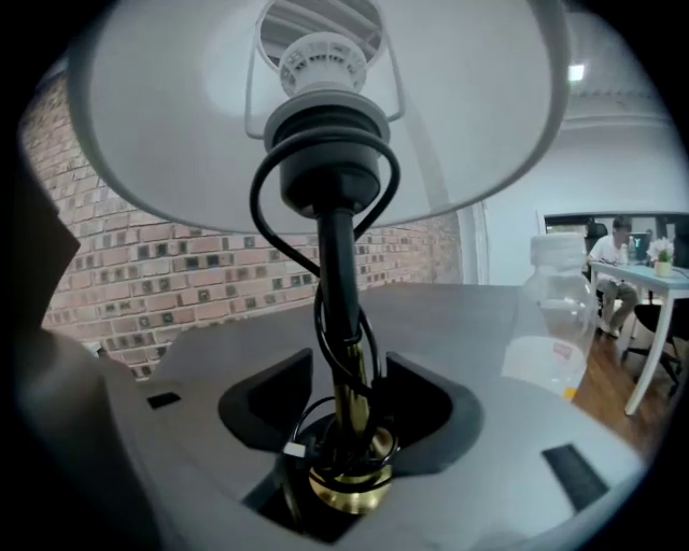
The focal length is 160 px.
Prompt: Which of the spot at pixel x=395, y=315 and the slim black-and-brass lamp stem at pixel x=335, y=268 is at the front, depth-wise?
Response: the slim black-and-brass lamp stem at pixel x=335, y=268

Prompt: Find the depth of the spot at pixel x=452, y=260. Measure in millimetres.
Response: 2046 millimetres

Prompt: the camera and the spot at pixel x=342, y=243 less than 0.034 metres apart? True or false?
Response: false

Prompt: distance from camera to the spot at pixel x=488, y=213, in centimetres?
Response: 192.5 centimetres

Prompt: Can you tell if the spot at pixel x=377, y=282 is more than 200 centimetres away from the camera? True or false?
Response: false

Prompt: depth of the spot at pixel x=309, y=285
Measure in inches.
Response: 29.1 inches

